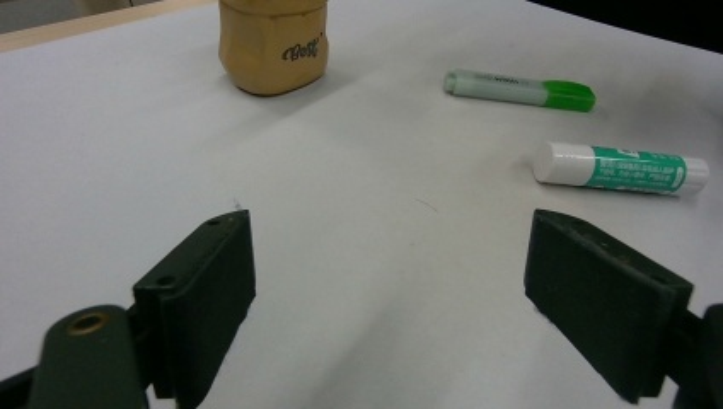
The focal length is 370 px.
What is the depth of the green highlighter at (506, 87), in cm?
29.8
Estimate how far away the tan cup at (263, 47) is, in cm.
27.2
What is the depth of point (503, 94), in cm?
29.5
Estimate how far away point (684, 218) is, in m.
0.224
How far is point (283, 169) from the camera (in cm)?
22.6
